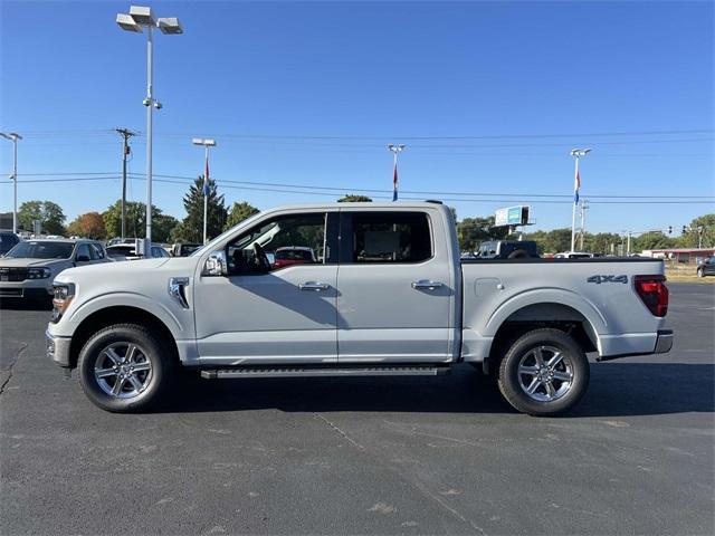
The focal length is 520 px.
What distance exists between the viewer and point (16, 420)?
4754 millimetres

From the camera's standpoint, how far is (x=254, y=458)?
13.1ft

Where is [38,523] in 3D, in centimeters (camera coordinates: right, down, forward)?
(-189, 151, 306)

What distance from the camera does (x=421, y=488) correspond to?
354cm

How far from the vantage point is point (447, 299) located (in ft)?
16.0

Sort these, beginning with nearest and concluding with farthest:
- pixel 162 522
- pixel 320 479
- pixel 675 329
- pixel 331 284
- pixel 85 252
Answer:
pixel 162 522 < pixel 320 479 < pixel 331 284 < pixel 675 329 < pixel 85 252

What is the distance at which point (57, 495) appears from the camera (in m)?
3.39

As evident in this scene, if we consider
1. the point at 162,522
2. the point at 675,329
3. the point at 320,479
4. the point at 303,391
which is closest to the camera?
the point at 162,522

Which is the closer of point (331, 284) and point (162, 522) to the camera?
point (162, 522)

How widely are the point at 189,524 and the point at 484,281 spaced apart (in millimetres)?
3197

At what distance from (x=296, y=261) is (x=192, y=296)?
1.03 metres

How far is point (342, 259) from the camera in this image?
4938mm

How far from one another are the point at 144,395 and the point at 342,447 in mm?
2005

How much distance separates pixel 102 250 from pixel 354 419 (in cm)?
1223

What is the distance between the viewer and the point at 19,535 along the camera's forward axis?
293cm

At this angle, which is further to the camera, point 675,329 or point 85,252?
point 85,252

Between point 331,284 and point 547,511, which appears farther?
point 331,284

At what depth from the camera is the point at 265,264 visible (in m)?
5.27

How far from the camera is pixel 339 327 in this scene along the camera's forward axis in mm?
4855

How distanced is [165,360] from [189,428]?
685 mm

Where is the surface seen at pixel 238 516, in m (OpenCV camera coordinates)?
(-0.73, 1.52, 3.15)

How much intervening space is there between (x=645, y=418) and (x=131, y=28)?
18.7 meters

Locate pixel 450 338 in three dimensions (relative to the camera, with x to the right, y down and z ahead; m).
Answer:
(0.89, 0.68, 4.92)
